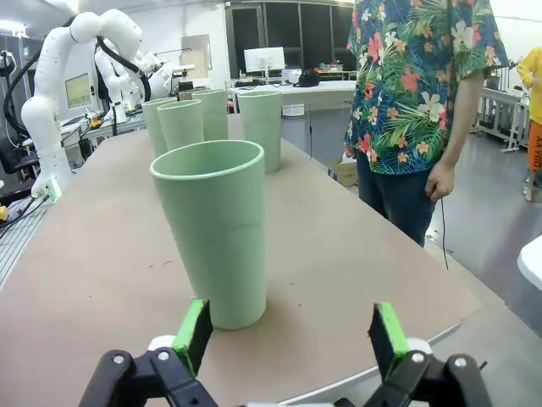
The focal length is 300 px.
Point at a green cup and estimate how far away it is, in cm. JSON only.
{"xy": [209, 181], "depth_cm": 19.5}
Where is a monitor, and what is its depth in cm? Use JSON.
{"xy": [78, 86], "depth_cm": 284.5}
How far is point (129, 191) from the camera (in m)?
0.600
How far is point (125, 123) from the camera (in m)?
2.324
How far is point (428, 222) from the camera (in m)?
0.862
